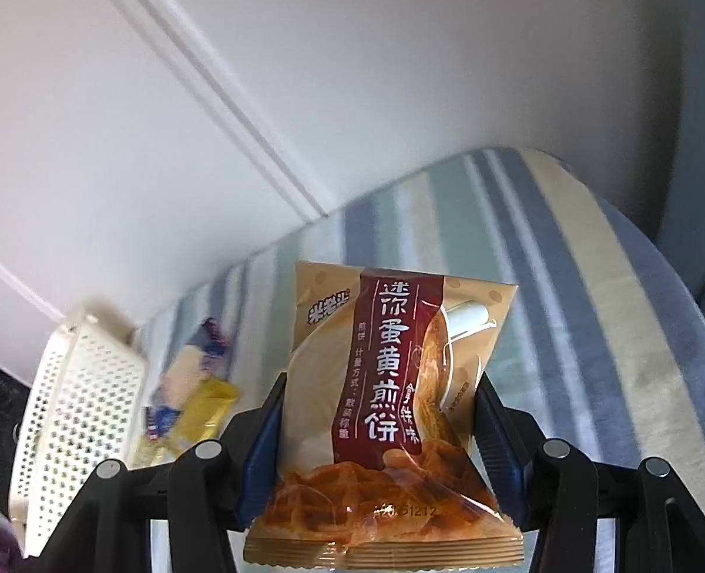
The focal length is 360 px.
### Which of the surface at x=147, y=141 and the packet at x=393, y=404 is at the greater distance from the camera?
the surface at x=147, y=141

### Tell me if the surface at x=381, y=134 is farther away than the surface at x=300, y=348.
yes

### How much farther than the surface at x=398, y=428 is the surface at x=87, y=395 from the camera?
19.2 cm

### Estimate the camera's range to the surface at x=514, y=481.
6.5 cm

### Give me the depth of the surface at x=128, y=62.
20.2 cm

